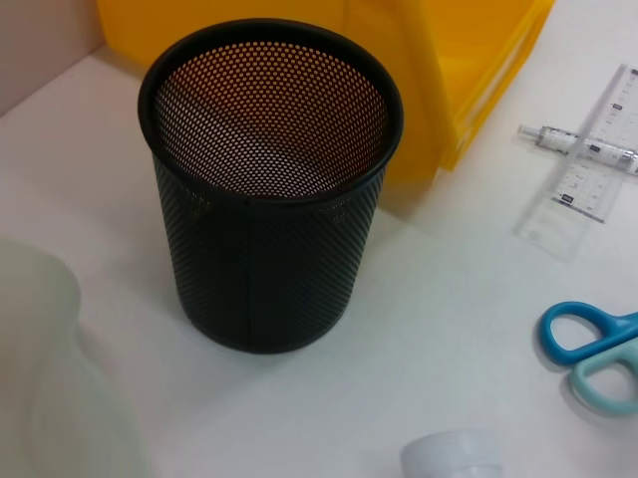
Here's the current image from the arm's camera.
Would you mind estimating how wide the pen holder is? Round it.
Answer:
~8 cm.
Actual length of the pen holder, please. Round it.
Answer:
~13 cm.
